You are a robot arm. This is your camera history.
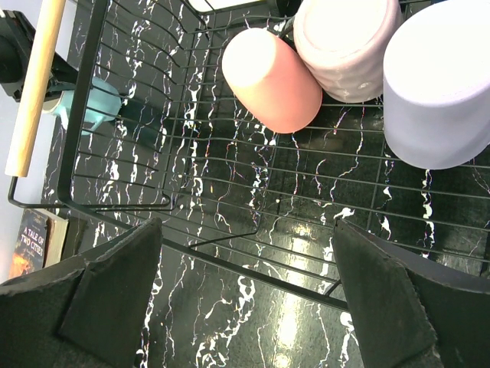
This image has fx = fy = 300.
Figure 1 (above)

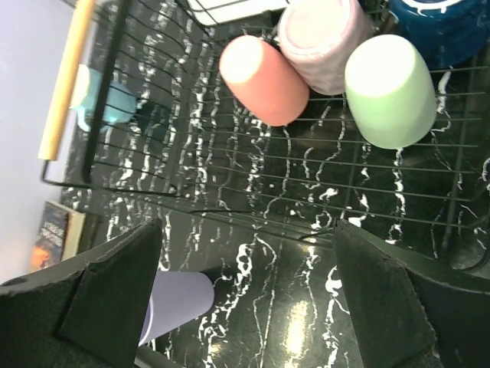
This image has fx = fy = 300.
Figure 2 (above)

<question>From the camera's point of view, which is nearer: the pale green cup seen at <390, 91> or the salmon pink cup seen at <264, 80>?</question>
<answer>the pale green cup</answer>
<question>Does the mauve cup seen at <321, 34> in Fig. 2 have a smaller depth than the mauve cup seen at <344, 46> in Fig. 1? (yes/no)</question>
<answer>no</answer>
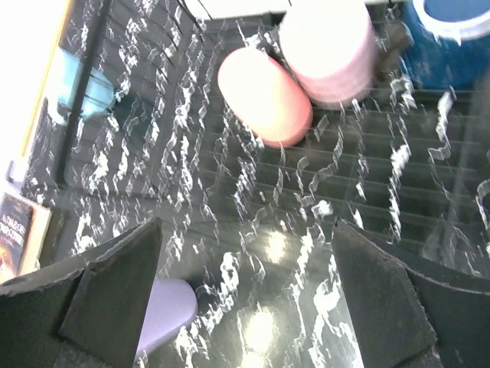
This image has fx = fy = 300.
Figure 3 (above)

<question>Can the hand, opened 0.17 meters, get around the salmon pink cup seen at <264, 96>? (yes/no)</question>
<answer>yes</answer>
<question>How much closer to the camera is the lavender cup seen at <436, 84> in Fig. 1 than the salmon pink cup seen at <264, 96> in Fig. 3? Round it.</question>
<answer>0.13 meters</answer>
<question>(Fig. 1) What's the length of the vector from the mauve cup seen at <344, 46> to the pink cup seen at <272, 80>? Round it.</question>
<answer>0.06 meters</answer>
